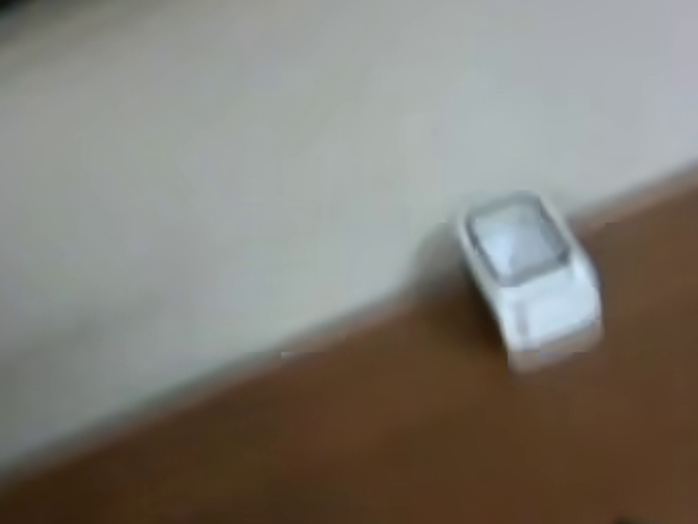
At full length, the white barcode scanner at (527,257) measures close to 157 mm.
The physical width of the white barcode scanner at (527,257) comes out to 92 mm.
